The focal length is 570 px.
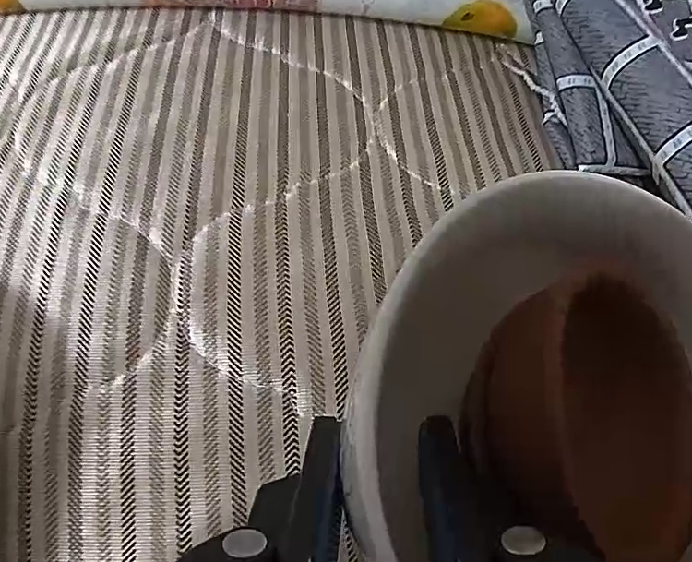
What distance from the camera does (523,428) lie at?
3.89 inches

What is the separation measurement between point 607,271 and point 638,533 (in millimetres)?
62

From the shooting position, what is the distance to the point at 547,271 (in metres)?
0.140

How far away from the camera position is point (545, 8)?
234 mm

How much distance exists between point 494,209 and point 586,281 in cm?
2.6

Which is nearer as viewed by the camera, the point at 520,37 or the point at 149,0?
the point at 149,0

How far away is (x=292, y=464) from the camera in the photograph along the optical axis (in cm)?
15.7

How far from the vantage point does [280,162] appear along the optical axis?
21.0cm

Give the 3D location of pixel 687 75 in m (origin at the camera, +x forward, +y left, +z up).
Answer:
(0.192, -0.139, 0.086)

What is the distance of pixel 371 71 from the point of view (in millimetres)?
244

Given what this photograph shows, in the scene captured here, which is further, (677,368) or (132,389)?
(132,389)

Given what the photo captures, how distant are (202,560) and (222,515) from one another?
0.078m

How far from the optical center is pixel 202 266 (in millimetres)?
181

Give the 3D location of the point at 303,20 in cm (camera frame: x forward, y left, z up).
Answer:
(25.4, 2.2, 12.6)

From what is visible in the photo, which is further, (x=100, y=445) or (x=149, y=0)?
(x=149, y=0)

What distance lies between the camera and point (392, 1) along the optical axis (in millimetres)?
247

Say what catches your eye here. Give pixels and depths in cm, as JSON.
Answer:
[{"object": "brown bowl", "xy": [601, 413], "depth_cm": 12.3}, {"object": "white bowl", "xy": [572, 238], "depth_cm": 13.5}]

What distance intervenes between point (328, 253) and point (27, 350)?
0.105 metres
